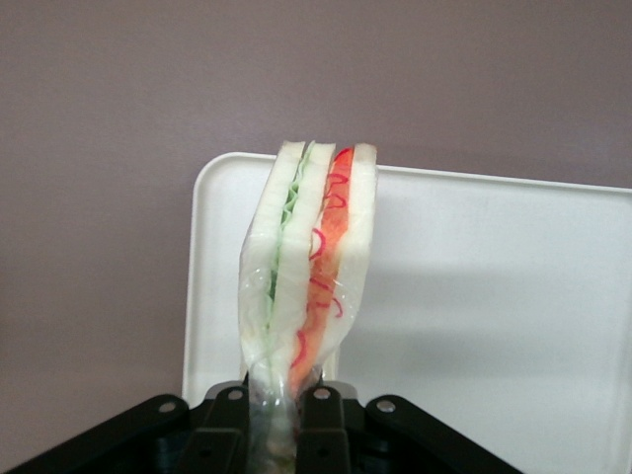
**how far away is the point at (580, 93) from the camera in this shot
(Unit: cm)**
Estimated at 30.6 centimetres.

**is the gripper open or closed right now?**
It's closed on the end of a clear plastic wrapper.

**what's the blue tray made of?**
The tray is white, not blue; material isn't clear.

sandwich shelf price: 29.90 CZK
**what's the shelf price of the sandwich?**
29.90 CZK

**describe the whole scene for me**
A black gripper is holding a wrapped sandwich with green and orange-red fillings by its packaging. Behind it is a white tray with rounded corners, on a plain brownish-grey surface.

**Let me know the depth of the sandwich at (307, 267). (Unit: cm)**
14.1 centimetres or so.

